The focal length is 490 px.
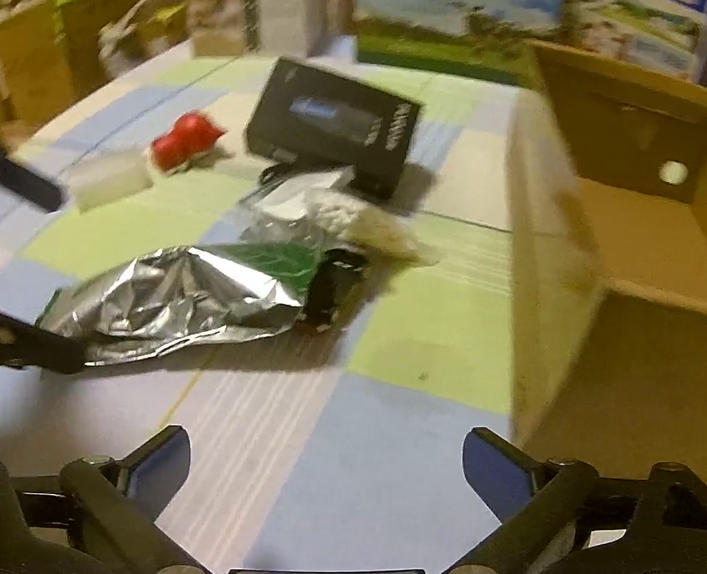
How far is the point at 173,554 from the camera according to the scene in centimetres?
5.9

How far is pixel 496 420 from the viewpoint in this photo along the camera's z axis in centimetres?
25.6

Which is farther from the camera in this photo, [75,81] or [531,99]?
[75,81]

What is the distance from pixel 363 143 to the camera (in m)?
0.371

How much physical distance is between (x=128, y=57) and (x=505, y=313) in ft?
4.024

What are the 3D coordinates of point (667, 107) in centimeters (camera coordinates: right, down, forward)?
(29.1, -16.9, 37.5)

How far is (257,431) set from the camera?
0.247 meters

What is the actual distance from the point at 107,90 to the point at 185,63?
127 mm

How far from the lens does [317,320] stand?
0.287 m

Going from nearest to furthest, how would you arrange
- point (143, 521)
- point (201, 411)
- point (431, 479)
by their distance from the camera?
point (143, 521) < point (431, 479) < point (201, 411)

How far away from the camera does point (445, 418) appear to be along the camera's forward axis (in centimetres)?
25.7

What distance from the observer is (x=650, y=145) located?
406mm

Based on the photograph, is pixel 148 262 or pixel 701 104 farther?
pixel 701 104

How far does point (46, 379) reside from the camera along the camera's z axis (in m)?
0.262

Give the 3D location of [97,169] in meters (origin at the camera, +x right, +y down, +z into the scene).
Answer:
(-0.255, -0.123, 0.448)

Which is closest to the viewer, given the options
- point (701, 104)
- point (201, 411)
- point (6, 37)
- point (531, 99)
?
point (201, 411)

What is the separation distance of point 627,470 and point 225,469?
19.9 centimetres

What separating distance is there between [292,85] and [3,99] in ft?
4.349

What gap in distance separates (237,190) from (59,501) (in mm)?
365

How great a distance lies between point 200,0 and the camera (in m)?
0.617

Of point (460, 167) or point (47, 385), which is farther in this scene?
point (460, 167)

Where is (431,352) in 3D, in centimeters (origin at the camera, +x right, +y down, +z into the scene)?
(4.6, 3.8, 29.0)

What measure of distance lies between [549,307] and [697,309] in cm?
7.6
